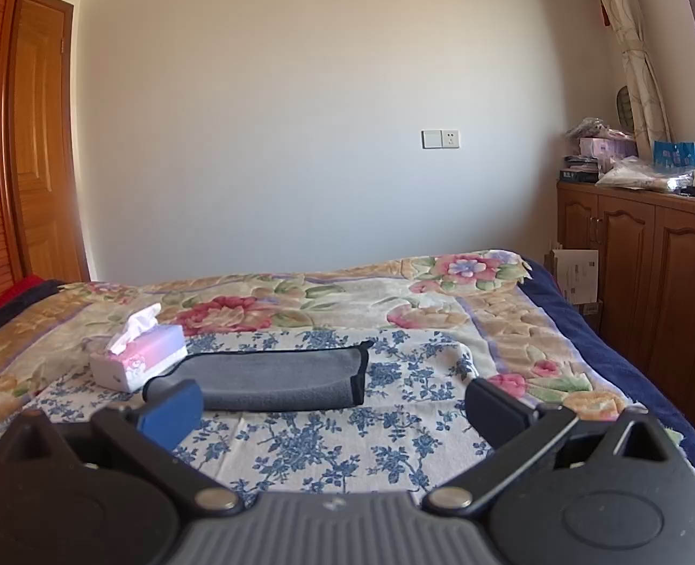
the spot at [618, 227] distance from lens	121.1 centimeters
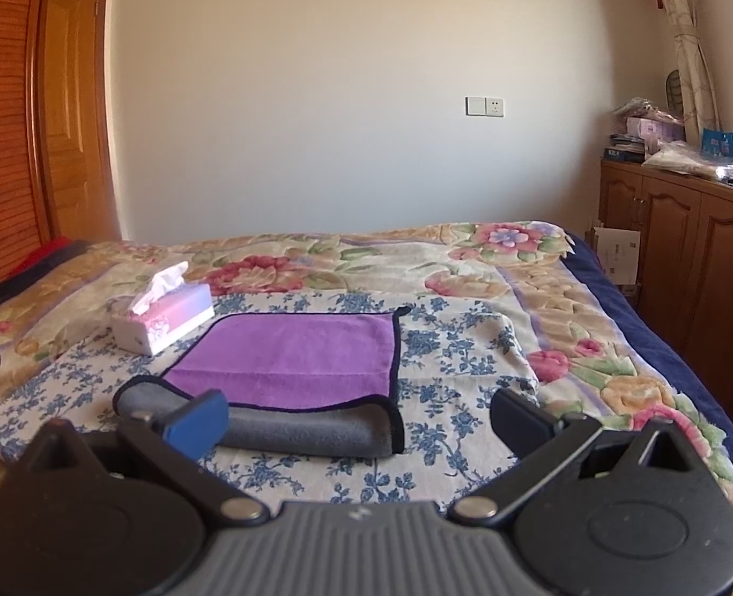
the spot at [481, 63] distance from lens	147.2 centimeters
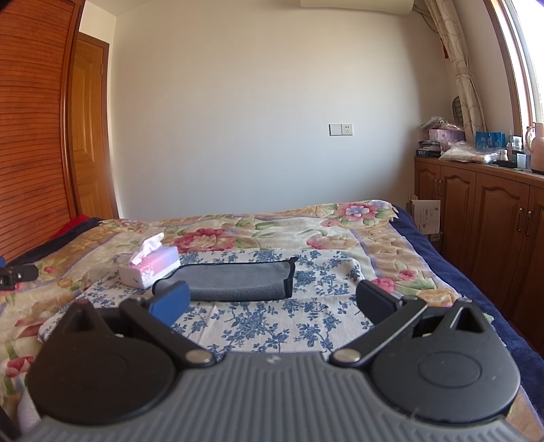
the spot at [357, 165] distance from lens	173.4 centimeters
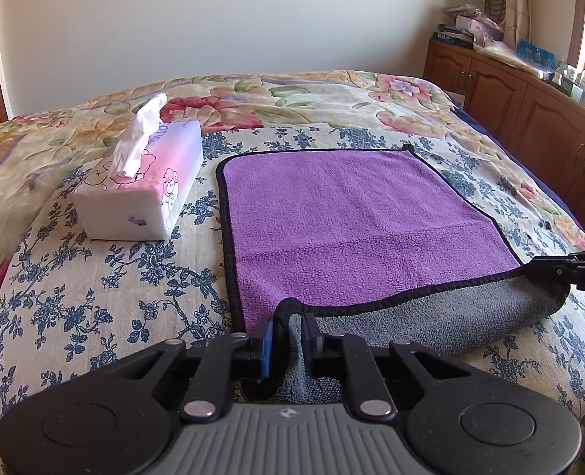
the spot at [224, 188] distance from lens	30.3 centimeters
